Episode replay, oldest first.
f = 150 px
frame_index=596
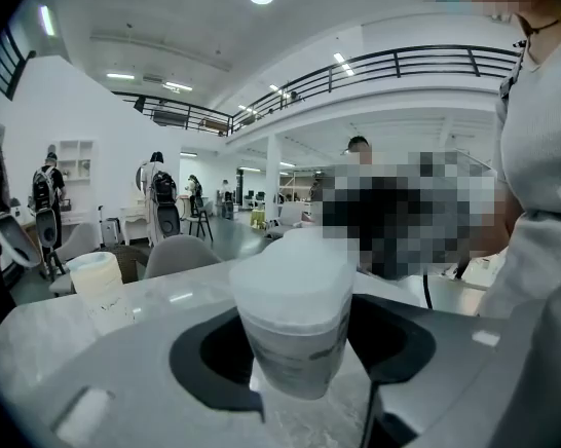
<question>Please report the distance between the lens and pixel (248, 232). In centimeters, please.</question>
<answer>416 cm.</answer>
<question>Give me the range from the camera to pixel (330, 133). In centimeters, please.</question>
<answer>334 cm.</answer>
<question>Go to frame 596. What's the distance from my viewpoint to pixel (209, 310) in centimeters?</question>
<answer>36 cm.</answer>
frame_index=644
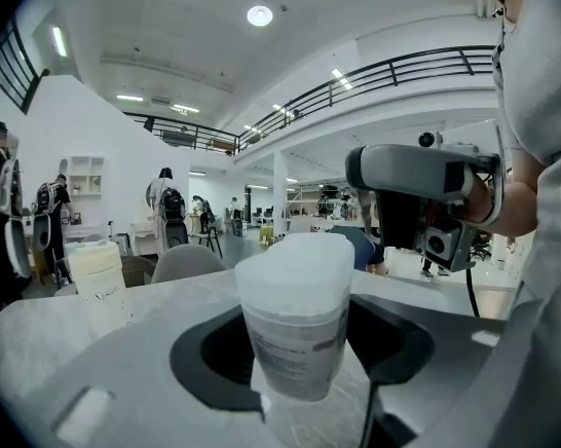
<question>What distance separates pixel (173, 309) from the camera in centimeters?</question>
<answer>33 cm.</answer>
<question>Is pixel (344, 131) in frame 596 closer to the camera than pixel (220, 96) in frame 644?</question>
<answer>Yes.</answer>
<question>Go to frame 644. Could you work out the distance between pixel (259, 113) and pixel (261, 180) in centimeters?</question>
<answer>355 cm.</answer>
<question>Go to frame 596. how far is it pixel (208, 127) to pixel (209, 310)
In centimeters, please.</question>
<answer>598 cm.</answer>
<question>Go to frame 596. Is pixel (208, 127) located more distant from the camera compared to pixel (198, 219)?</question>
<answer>Yes.</answer>
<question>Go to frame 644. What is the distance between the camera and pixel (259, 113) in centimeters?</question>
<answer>664 cm.</answer>
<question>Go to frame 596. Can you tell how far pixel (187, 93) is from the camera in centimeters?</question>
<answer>534 cm.</answer>
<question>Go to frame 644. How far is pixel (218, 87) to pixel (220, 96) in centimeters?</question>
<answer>58 cm.</answer>
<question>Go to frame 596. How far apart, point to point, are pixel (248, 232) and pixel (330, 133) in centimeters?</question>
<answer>330 cm.</answer>
